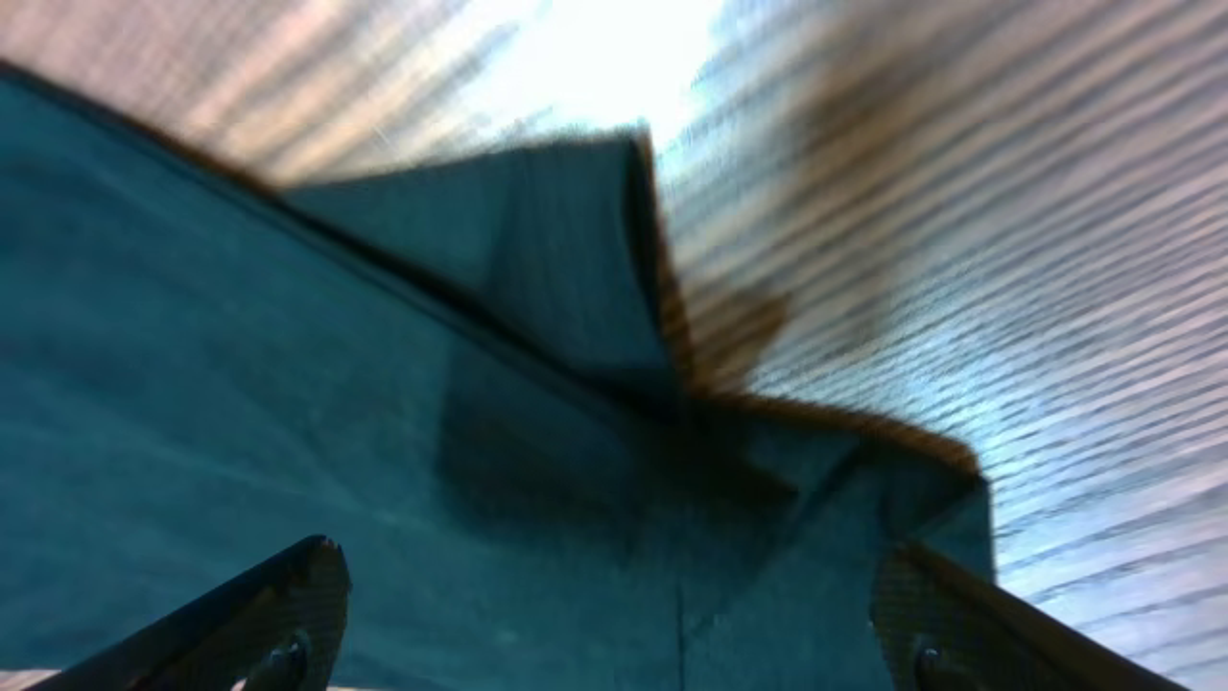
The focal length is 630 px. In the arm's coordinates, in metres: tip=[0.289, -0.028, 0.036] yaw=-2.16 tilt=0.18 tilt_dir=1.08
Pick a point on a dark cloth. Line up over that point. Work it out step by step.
Dark cloth: pixel (352, 361)
Where the gripper would land: (646, 420)
Error right in the image ≈ -0.067 m
Error up in the image ≈ 0.008 m
Image right, in the arm's axes = (cos(yaw), sin(yaw)) = (cos(-2.16), sin(-2.16)) = (-0.556, -0.831)
Image up, in the arm's axes = (-sin(yaw), cos(yaw)) = (0.831, -0.556)
Move = error right × image right + error up × image up = -0.067 × (-0.556, -0.831) + 0.008 × (0.831, -0.556) = (0.044, 0.051) m
Target = tip + move = (0.289, -0.028) + (0.044, 0.051) = (0.333, 0.023) m
Distance to move = √(0.044² + 0.051²) = 0.067 m
Lined up before moving (within 0.02 m)? 0.067 ≥ 0.02, so no
